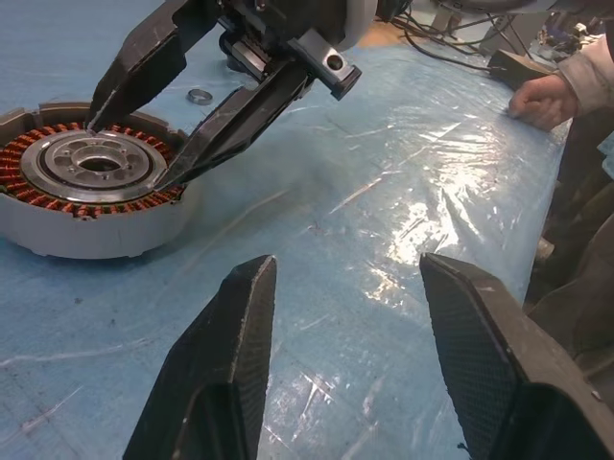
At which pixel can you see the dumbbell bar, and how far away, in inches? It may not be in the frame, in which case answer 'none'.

none

I'd like to know which is nearer the camera: pixel x=238, y=135 or pixel x=376, y=103.

Should be pixel x=238, y=135.

Need depth of the motor housing at pixel x=58, y=206 from the camera. I need it in inches. A rough figure will do. It may not be in the frame, in which case answer 'none'.

Maybe 6 in.

